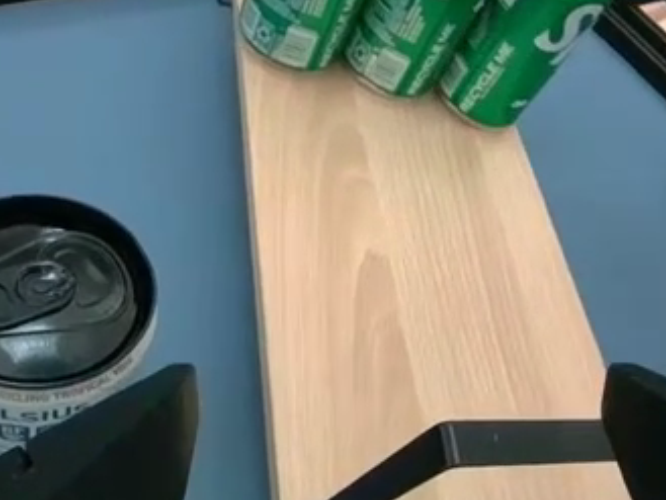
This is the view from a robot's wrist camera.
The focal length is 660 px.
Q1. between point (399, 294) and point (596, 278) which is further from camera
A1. point (596, 278)

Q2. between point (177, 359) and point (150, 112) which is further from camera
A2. point (150, 112)

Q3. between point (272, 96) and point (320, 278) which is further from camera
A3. point (272, 96)

